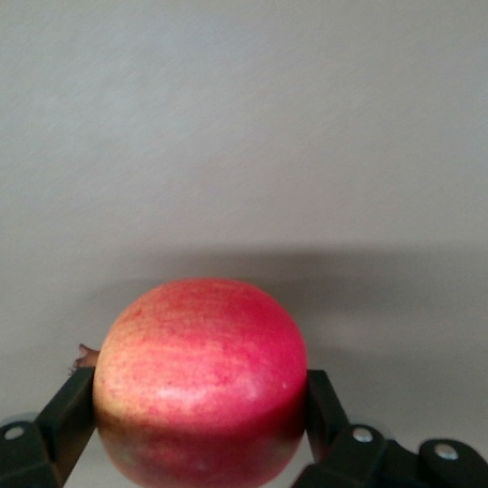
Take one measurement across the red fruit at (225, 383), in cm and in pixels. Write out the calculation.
True span ≈ 6.9 cm
Endpoints: (94, 383), (305, 383)
Apparent span = 305 − 94 = 211 px
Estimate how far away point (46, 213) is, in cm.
18.9
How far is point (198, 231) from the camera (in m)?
0.19
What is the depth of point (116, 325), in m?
0.14
